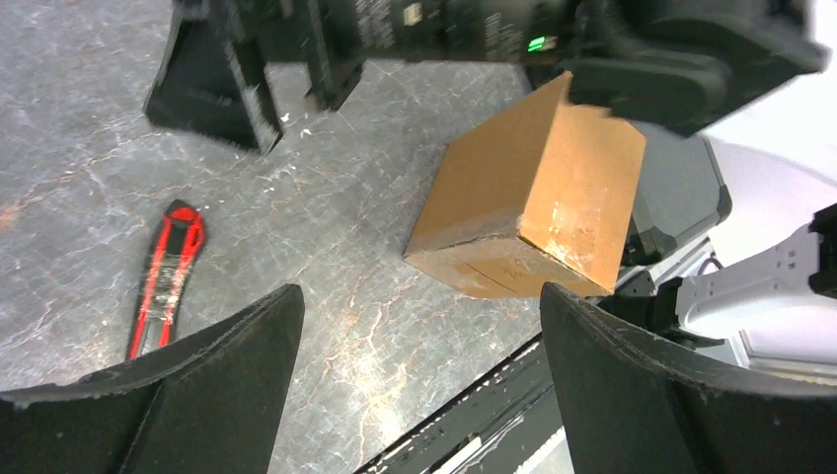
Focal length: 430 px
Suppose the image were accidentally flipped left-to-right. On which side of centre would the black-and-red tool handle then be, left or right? right
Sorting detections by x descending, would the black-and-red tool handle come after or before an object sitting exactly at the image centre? after
